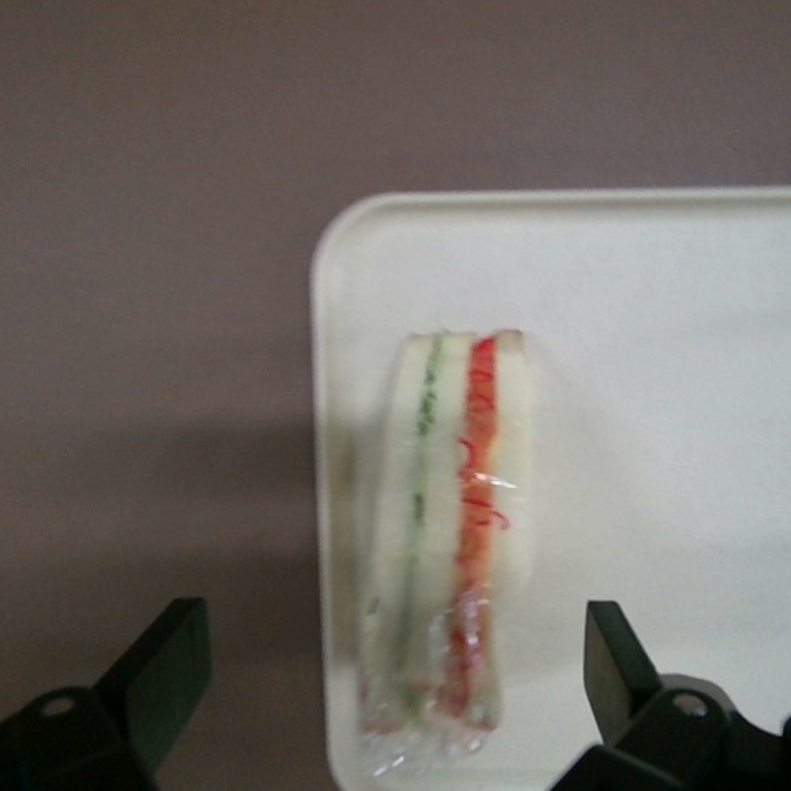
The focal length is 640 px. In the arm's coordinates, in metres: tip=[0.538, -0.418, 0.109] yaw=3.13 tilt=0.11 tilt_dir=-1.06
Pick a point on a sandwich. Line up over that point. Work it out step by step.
Sandwich: pixel (454, 544)
Where the gripper would land: (418, 553)
Gap right in the picture ≈ 0.012 m
Gap up in the picture ≈ 0.002 m
Picture right, in the arm's axes = (cos(yaw), sin(yaw)) = (cos(3.13), sin(3.13)) = (-1.000, 0.012)
Picture up, in the arm's axes = (-sin(yaw), cos(yaw)) = (-0.012, -1.000)
Move = gap right × picture right + gap up × picture up = 0.012 × (-1.000, 0.012) + 0.002 × (-0.012, -1.000) = (-0.012, -0.002) m
Goal = tip + move = (0.538, -0.418) + (-0.012, -0.002) = (0.526, -0.420) m
Length of the move = √((-0.012)² + (-0.002)²) = 0.012 m
Already lined up (within 0.02 m)? 0.012 < 0.02, so yes
